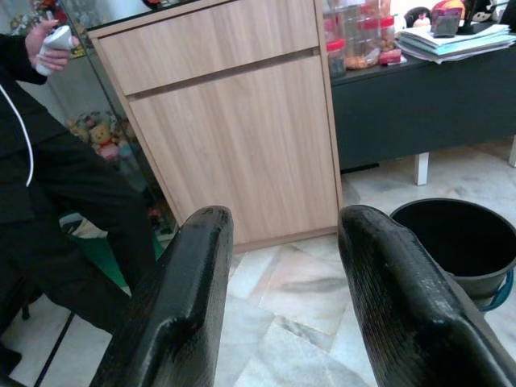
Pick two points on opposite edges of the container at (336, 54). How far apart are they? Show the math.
Actual span ≈ 10.7 cm
Endpoints: (336, 40), (336, 76)
Span in the image = 76 − 40 = 36 px
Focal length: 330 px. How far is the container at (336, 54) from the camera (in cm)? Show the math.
Distance from the camera = focal length × actual span / span in the image = 330 × 10.7 / 36 = 98.1 cm
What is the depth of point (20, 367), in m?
1.05
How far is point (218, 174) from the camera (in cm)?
101.7
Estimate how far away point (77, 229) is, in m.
1.20
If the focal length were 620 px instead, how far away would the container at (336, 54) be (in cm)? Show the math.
Distance from the camera = focal length × actual span / span in the image = 620 × 10.7 / 36 = 184.3 cm
